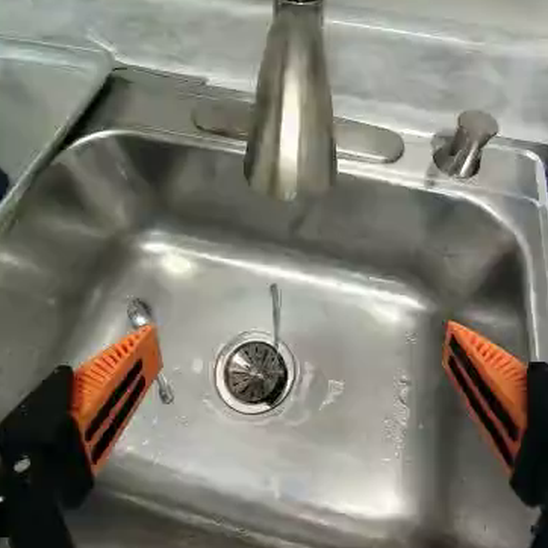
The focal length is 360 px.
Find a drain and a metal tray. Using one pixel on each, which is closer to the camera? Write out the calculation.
Drain: at (252, 370), depth ≈ 51.9 cm
Metal tray: at (14, 91), depth ≈ 47.0 cm
Comparison: 47.0 < 51.9
Answer: metal tray
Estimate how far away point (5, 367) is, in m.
0.401
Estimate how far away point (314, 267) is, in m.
0.565
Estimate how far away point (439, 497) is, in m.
0.416
